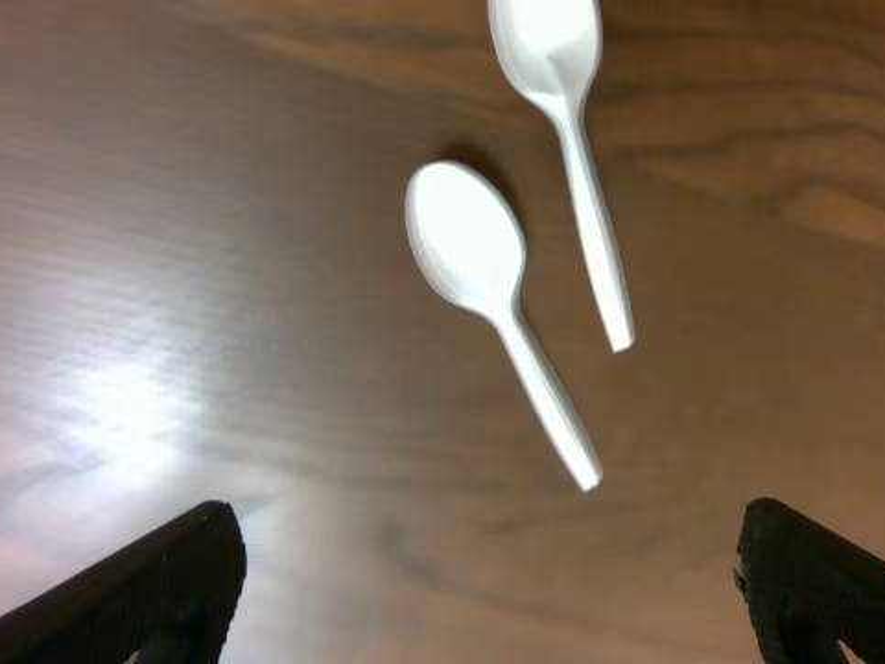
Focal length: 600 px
how much do i slide the jaws over and up or down so they're lined up on the spoon at pixel [461, 224]
Report lengths in millimetres. Tell me briefly.

8 millimeters left and 13 millimeters up, roughly.

How much more must the gripper move forward for its fingers to be level with the spoon at pixel [461, 224] in millimetres? Tell me briefly.

153 millimeters.

distance left right from fingers to the white handle at pixel [541, 380] in millimetres? Tell me briefly.

I'd say 26 millimeters right.

The white handle at pixel [541, 380]: still ahead of the fingertips after they advance 67 millimeters in the direction they face?

Yes

